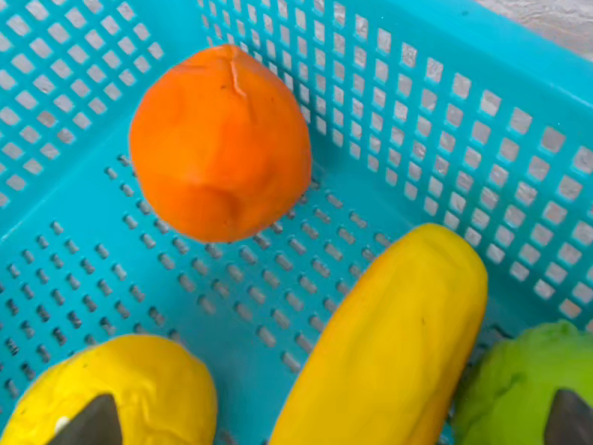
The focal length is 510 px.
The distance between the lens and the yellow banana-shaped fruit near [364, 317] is 18.0 centimeters.
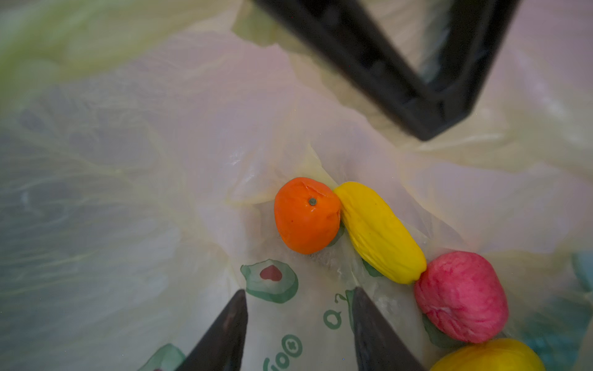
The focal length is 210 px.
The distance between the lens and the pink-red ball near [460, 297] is 17.0 centimeters.
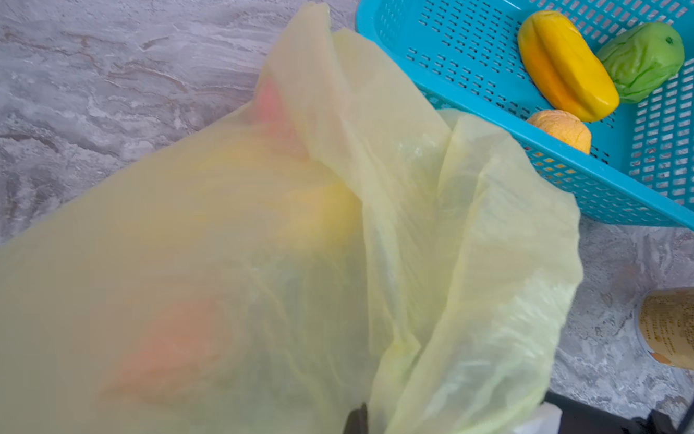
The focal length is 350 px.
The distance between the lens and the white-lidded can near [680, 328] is 30.1 centimeters.
